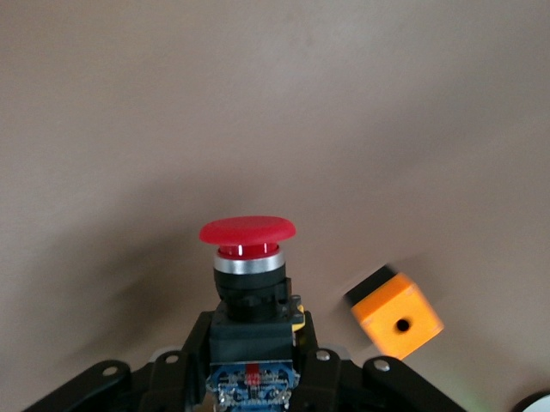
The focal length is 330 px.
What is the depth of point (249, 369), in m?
0.128
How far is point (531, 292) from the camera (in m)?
0.478
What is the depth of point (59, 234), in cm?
37.1
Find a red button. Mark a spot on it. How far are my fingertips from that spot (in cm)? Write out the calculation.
Where the fingertips would meet: at (255, 328), depth: about 16.4 cm
Red button: at (245, 236), depth: about 12.5 cm
Ahead = object depth - fingertip depth = 12.5 - 16.4 = -3.9 cm
Right of the fingertips: about -0.1 cm
Down from the fingertips: about -4.9 cm
Total distance = sqrt(ahead^2 + right^2 + down^2) = sqrt((-3.9)^2 + (-0.1)^2 + (-4.9)^2) = 6.3 cm
